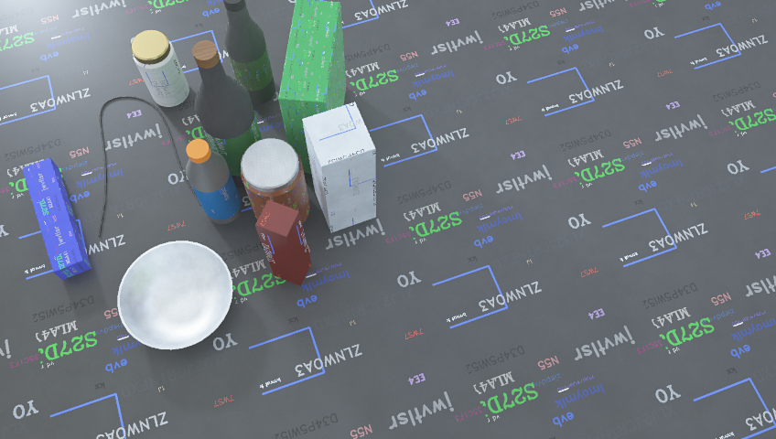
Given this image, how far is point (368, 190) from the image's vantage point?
1.059 m

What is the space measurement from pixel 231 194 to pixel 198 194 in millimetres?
51

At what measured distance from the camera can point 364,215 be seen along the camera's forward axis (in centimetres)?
113.1

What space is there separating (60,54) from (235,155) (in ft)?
1.422

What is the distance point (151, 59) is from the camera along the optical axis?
1.113 meters

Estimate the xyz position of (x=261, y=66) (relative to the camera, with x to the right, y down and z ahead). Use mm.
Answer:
(-196, -238, 1153)

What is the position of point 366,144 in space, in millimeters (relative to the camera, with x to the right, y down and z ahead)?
(-28, -97, 960)

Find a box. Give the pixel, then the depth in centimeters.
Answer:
[342, 165], 96.5 centimeters

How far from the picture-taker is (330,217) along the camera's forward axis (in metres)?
1.091

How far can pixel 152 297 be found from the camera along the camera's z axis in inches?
42.99

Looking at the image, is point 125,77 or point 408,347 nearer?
point 408,347

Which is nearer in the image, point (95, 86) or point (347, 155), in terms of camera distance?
point (347, 155)

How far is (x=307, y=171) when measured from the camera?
1.178 m

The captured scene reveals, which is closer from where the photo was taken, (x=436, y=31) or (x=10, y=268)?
(x=10, y=268)

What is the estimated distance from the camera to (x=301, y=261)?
3.460ft

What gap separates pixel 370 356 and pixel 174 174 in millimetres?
428

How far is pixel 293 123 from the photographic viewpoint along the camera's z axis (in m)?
1.049

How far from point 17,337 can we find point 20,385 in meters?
0.072
